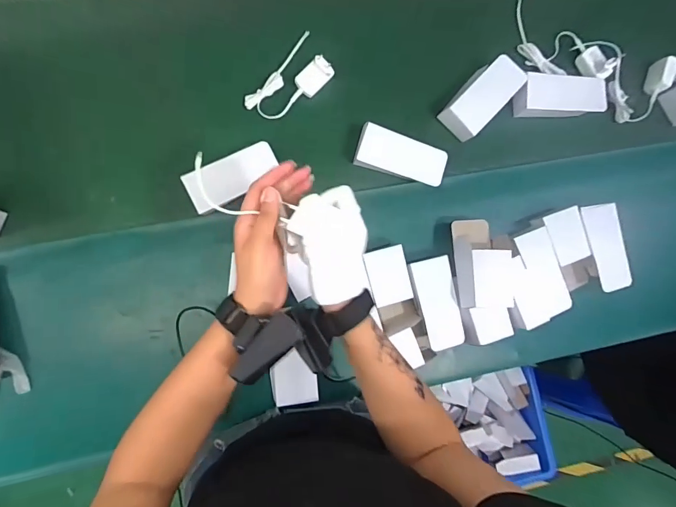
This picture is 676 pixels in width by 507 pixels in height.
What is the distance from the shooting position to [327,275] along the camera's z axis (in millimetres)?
385

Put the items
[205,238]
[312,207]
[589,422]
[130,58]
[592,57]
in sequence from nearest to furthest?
[312,207], [205,238], [130,58], [592,57], [589,422]

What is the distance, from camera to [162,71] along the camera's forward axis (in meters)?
0.71

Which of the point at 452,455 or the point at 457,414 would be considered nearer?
the point at 452,455

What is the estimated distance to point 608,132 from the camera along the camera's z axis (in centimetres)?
79.2

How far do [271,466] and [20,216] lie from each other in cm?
56.7

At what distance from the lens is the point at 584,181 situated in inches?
30.14

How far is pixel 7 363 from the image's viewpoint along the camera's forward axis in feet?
1.89

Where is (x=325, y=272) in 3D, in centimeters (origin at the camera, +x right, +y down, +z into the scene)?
(-1.3, 1.8, 38.2)

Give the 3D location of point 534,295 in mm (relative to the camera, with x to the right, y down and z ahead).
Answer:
(310, 66, 656)

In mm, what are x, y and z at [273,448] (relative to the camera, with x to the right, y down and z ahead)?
(-75, 226, 463)

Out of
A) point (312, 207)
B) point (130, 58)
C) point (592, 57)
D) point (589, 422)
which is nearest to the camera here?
point (312, 207)

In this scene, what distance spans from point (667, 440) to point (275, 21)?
3.967 feet

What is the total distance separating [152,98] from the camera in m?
0.71

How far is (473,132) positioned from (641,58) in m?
0.41

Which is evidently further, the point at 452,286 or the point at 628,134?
the point at 628,134

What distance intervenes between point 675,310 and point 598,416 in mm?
552

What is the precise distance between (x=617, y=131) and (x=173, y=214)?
84.3 cm

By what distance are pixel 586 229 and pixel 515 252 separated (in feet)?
0.50

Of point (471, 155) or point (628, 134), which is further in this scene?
point (628, 134)

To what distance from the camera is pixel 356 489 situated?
0.41 meters

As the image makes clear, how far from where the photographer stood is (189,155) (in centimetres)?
74.0

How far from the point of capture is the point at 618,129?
0.79m
